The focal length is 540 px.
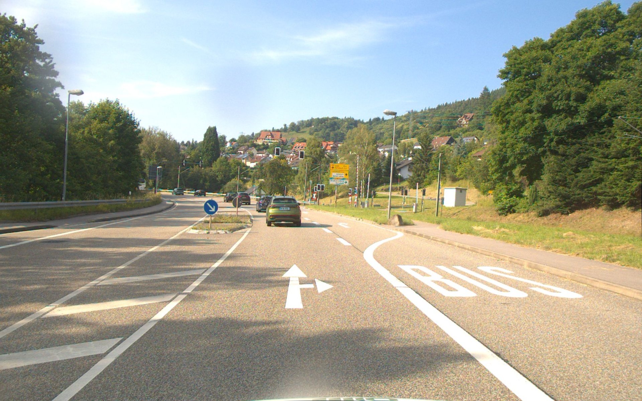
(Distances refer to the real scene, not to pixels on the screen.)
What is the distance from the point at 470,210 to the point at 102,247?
5612cm

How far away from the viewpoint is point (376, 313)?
7429 millimetres

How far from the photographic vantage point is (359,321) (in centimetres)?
696

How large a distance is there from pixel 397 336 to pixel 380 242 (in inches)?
526

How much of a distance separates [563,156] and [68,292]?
50.1m

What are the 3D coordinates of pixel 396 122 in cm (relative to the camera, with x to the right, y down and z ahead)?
(433, -440, 3337)

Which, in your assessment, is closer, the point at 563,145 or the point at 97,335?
the point at 97,335

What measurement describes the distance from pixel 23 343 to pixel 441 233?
1943cm

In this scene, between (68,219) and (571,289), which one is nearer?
(571,289)

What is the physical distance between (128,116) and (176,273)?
54122 millimetres

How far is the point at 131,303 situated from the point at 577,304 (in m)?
6.78

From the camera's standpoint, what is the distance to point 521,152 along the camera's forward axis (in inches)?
2072

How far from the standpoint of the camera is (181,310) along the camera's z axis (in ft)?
24.7

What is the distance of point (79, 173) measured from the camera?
42.8 m

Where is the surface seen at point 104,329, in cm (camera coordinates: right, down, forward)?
(-260, 149, 635)

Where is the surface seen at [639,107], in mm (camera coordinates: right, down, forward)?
(24357, -6662, 42045)

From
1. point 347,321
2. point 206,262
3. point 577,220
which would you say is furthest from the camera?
point 577,220

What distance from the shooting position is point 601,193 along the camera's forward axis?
48.5 meters

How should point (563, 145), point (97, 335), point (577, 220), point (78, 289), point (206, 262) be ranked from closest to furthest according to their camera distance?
1. point (97, 335)
2. point (78, 289)
3. point (206, 262)
4. point (577, 220)
5. point (563, 145)

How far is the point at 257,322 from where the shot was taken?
22.0 feet

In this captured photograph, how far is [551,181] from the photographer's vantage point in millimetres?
51013

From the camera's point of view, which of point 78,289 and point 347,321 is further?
point 78,289

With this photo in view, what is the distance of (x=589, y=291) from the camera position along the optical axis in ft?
31.6
